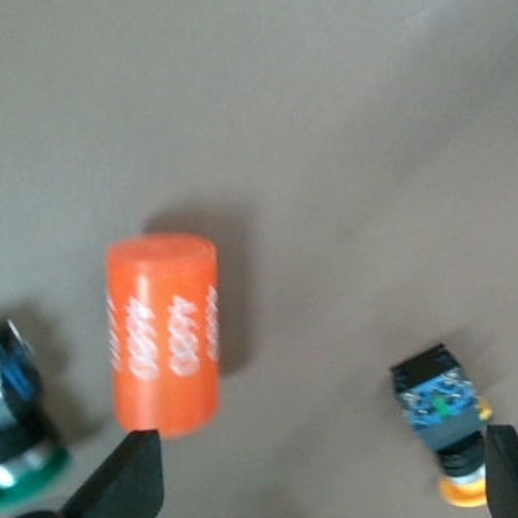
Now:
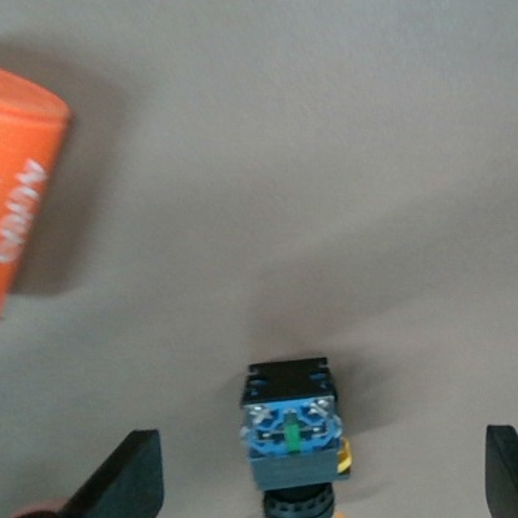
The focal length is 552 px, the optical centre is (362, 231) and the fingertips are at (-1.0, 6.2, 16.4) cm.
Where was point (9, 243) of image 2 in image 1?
[212, 343]
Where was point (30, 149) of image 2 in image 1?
[205, 279]
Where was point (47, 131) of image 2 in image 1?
[209, 263]
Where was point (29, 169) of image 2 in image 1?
[209, 291]
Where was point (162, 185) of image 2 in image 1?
[286, 266]
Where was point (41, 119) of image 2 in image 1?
[204, 258]
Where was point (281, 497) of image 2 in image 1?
[449, 452]
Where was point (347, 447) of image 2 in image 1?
[482, 400]
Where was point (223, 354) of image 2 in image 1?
[370, 366]
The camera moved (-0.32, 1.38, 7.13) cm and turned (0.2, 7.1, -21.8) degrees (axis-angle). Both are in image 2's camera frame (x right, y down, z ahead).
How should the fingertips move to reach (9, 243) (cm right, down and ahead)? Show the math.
Match in image 1: (212, 343)
Lens distortion: small
Without the rotation = (212, 343) rotated by (-0.2, -7.1, 21.8) degrees = (104, 270)
Parallax in x = 104 - 9 = 95 px
Pixels from centre = 104 - 362 = -258 px
Depth = (focal length * move right - pixels from centre * move ahead) / parallax = (552 * (-0.32) - (-258) * 7.13) / 95 = (-176.64 - (-1839.54)) / 95 = 1662.9 / 95 = 17.5 cm
Right of the camera = (x - centre x) * depth / focal length = (9 - 362) * 17.5 / 552 = -11.2 cm
Down from the camera = (y - centre y) * depth / focal length = (243 - 231) * 17.5 / 552 = 0.4 cm
From the fingertips = (right, down, depth) - fingertips = (-11.2, 0.4, 17.5) - (-1.0, 6.2, 16.4) = (-10.2, -5.8, 1.1) cm
Would the fingertips close on that exact spot? no
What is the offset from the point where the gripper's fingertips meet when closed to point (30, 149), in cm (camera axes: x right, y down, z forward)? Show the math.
Match in image 1: (205, 279)
Lens distortion: small
Without the rotation = (205, 279) rotated by (-0.2, -7.1, 21.8) degrees = (122, 205)
Parallax in x = 122 - 30 = 92 px
Pixels from centre = 122 - 362 = -240 px
Depth = (focal length * move right - pixels from centre * move ahead) / parallax = (552 * (-0.32) - (-240) * 7.13) / 92 = (-176.64 - (-1711.2)) / 92 = 1534.56 / 92 = 16.7 cm
Right of the camera = (x - centre x) * depth / focal length = (30 - 362) * 16.7 / 552 = -10.0 cm
Down from the camera = (y - centre y) * depth / focal length = (149 - 231) * 16.7 / 552 = -2.5 cm
From the fingertips = (right, down, depth) - fingertips = (-10.0, -2.5, 16.7) - (-1.0, 6.2, 16.4) = (-9.0, -8.7, 0.3) cm
Would the fingertips close on that exact spot? no
